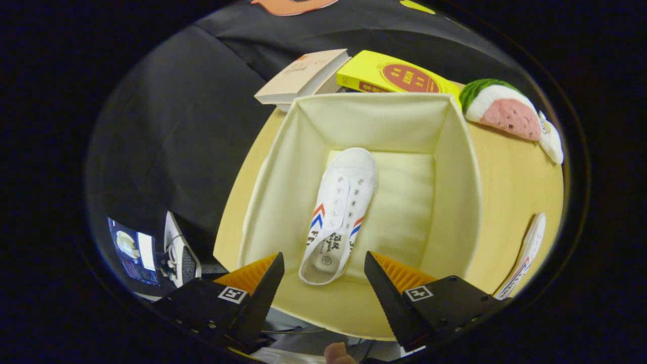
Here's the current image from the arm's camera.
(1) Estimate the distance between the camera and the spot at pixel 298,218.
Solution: 23.8 centimeters
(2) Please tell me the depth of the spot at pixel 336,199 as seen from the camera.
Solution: 26.5 centimeters
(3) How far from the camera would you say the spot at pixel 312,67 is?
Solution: 29.7 centimeters
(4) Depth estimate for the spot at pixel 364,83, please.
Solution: 25.3 centimeters
